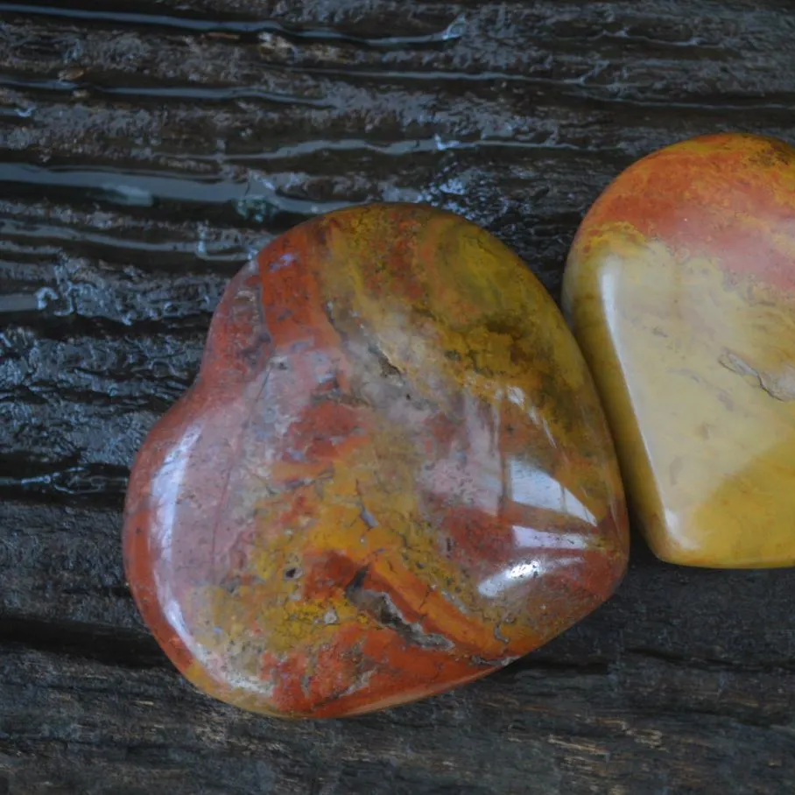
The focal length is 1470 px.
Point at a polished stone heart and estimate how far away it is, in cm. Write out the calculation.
Position in the image: (376, 474)
Edge pixels: (218, 696), (519, 262)
Size in the image = √((519 - 218)² + (696 - 262)²) = 528 px
Actual size ≈ 6.7 cm
Depth = focal length · actual size / size in the image = 1470 · 6.7 / 528 = 18.7 cm
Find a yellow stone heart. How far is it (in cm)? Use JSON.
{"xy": [790, 356], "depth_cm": 19.7}
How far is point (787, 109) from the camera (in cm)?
23.0
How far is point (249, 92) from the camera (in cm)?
23.0
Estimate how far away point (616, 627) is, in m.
0.220
